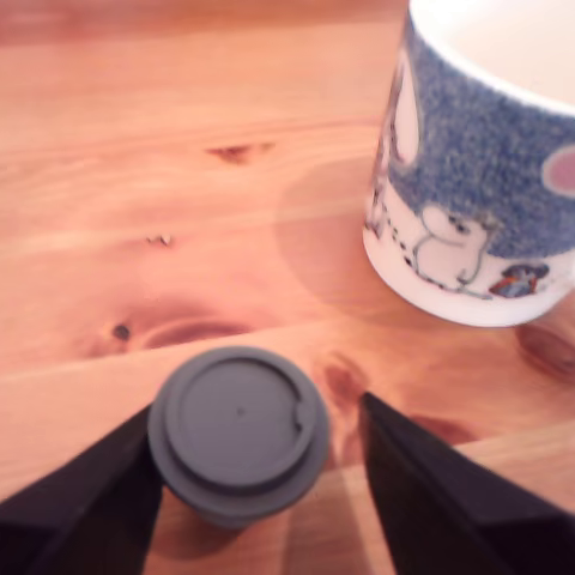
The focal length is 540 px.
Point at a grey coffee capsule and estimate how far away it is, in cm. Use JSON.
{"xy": [238, 435], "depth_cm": 10.3}
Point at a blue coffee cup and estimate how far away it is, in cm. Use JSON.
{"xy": [490, 181], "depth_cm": 12.9}
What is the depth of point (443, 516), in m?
0.087
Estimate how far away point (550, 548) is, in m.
0.060
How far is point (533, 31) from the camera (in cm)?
16.6
